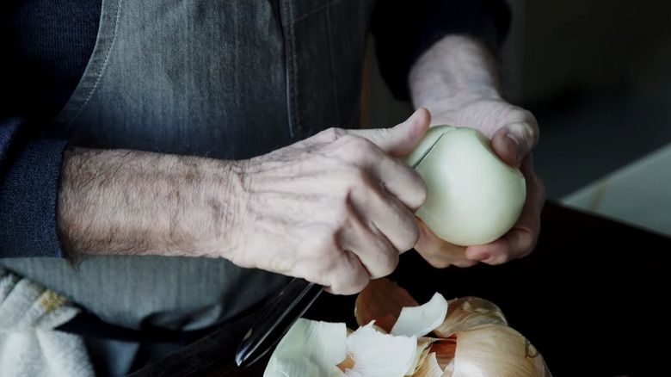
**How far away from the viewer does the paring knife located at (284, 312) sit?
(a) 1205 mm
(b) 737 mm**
b

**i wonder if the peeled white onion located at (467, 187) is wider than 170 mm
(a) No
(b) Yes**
a

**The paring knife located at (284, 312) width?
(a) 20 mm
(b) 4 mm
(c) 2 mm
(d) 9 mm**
a

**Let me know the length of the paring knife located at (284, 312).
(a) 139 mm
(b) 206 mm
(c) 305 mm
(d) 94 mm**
b

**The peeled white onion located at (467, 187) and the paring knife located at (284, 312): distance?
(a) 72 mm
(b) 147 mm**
b

